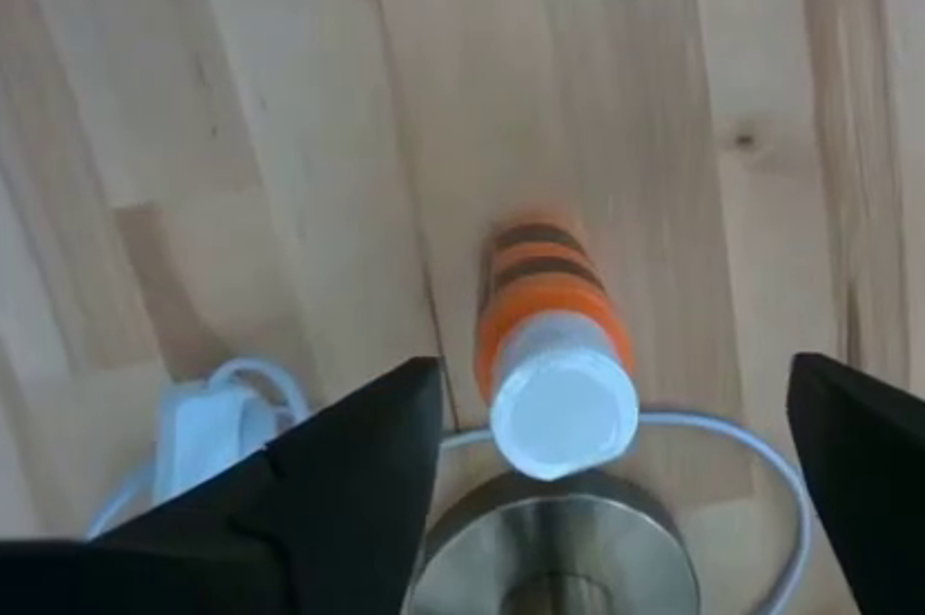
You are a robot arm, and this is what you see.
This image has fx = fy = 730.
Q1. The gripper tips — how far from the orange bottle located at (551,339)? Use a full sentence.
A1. The orange bottle located at (551,339) is located 2.8 centimeters from the end effector's fingertips.

